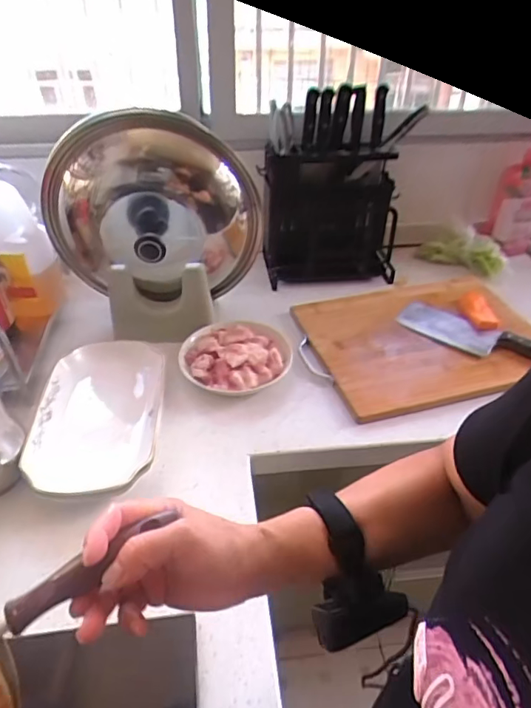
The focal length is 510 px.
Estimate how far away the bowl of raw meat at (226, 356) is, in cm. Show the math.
Edge pixels: (178, 359), (292, 359)
Real size ≈ 18.0 cm
Apparent size = 292 − 178 = 114 px
Distance from the camera = focal length × real size / apparent size = 510 × 18.0 / 114 = 80.5 cm
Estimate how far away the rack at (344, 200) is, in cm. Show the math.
Edge pixels: (343, 84), (343, 280)
Real size ≈ 36.2 cm
Apparent size = 280 − 84 = 196 px
Distance from the camera = focal length × real size / apparent size = 510 × 36.2 / 196 = 94.2 cm
